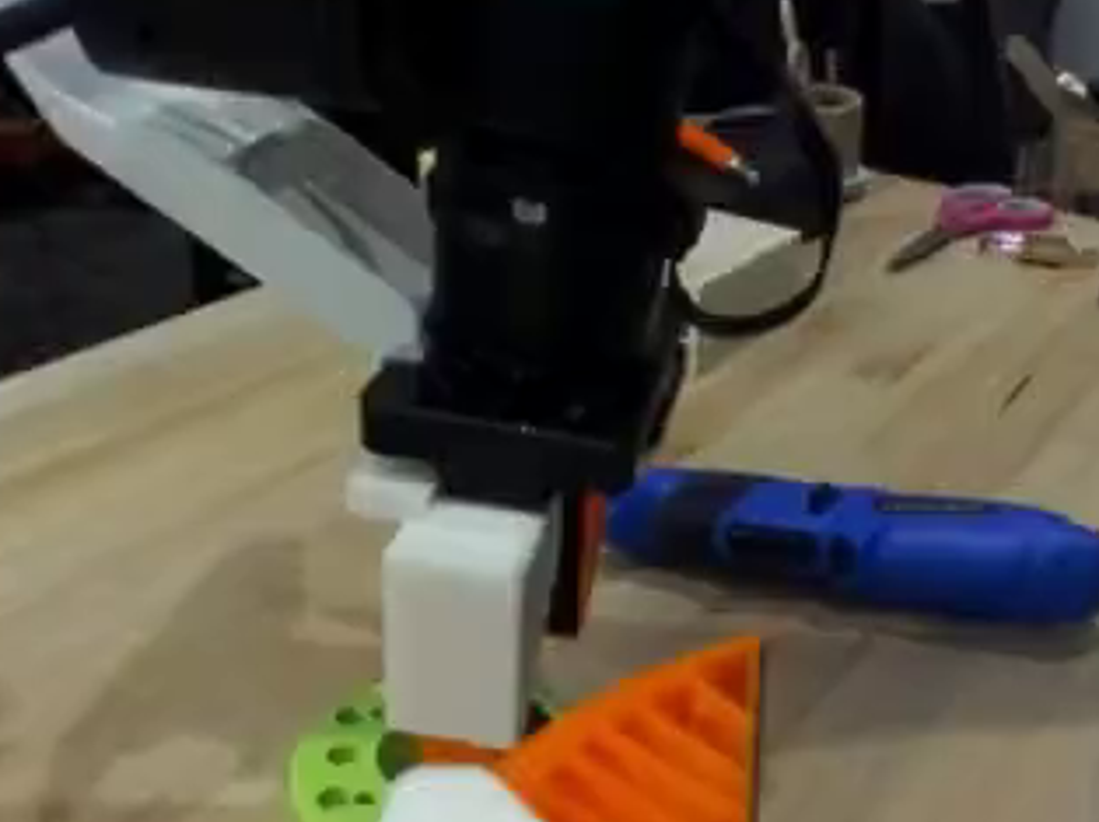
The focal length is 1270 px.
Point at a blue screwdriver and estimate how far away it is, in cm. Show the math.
Position in the image: (876, 547)
Edges: (886, 607), (899, 495)
Apparent span = sqrt((899 - 886)^2 + (607 - 495)^2) = 113 px
Real span: about 4.3 cm
Distance = focal length * real span / apparent span = 1270 * 4.3 / 113 = 48.3 cm
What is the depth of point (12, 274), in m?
1.782
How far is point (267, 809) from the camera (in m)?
0.394
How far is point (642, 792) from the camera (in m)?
0.156
